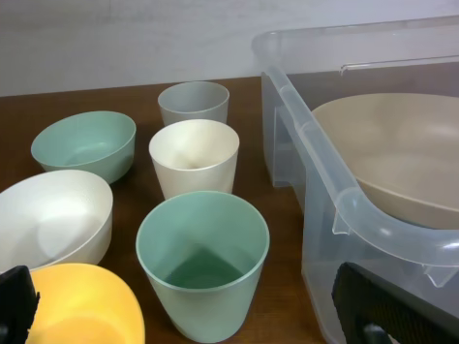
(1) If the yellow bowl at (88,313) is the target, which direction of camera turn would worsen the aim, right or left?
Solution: right
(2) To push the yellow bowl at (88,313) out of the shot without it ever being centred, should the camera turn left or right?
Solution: right
